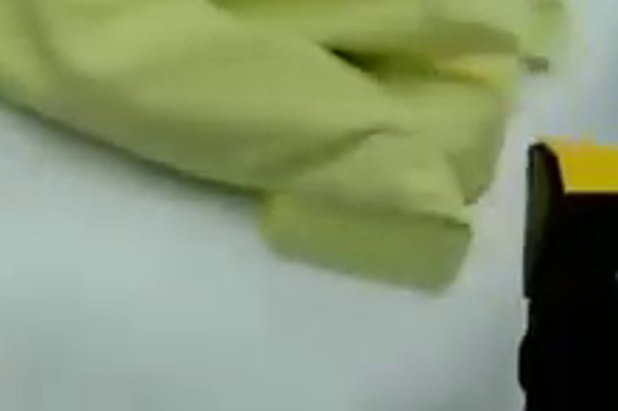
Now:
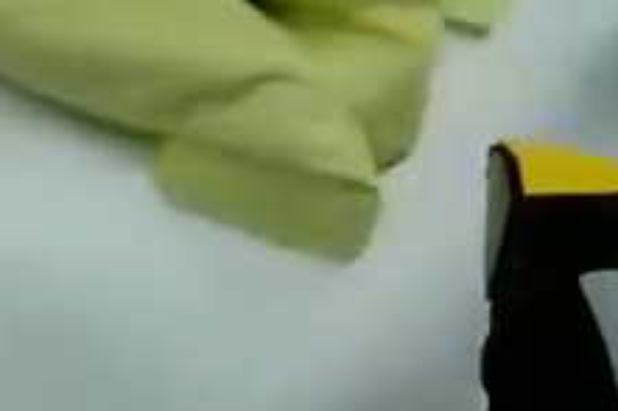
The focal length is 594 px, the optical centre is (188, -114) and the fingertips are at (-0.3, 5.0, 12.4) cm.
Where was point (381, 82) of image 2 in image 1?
[472, 129]
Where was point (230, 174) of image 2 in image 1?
[334, 223]
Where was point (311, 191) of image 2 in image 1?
[409, 232]
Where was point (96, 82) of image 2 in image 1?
[208, 148]
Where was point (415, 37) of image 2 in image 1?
[495, 81]
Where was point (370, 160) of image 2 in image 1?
[460, 199]
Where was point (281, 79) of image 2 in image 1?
[382, 132]
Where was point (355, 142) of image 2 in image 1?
[449, 184]
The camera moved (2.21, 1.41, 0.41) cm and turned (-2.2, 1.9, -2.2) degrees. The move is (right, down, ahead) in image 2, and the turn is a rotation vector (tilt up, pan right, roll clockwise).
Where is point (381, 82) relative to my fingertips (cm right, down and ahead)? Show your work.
Match in image 1: (472, 129)
Lens distortion: too large to triangulate
Estimated depth ≈ 16.0 cm
Right of the camera ≈ 5.6 cm
Down from the camera ≈ 5.7 cm
From the fingertips = (right, down, depth) - fingertips = (5.6, 5.7, 16.0) - (-0.3, 5.0, 12.4) = (5.9, 0.7, 3.6) cm
Is that point where the fingertips would close? no
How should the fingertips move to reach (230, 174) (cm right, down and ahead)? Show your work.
Match in image 1: (334, 223)
Lens distortion: too large to triangulate
Estimated depth ≈ 15.0 cm
Right of the camera ≈ 1.2 cm
Down from the camera ≈ 8.0 cm
From the fingertips = (right, down, depth) - fingertips = (1.2, 8.0, 15.0) - (-0.3, 5.0, 12.4) = (1.5, 3.0, 2.6) cm
Is that point where the fingertips would close? no
